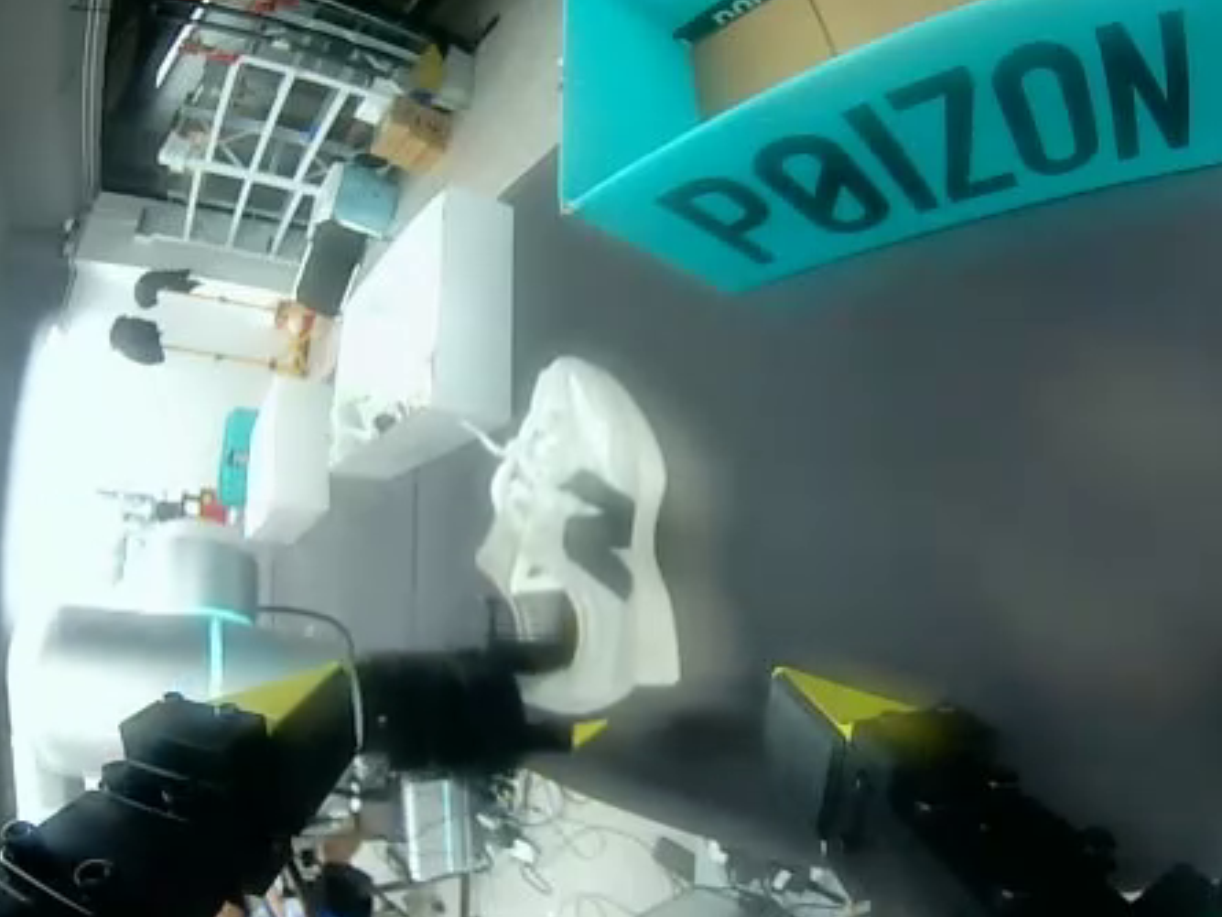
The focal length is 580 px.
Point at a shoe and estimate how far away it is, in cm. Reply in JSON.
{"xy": [575, 487], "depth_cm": 42.6}
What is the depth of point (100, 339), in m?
3.441
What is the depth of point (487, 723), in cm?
33.8
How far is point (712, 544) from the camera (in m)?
0.403
